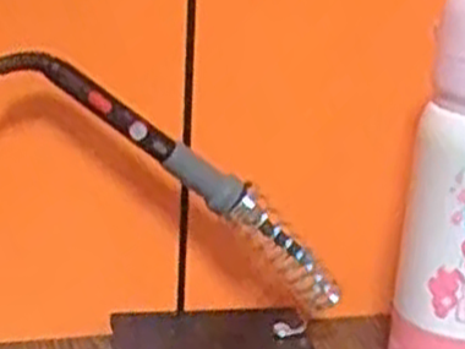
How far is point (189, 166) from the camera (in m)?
0.490
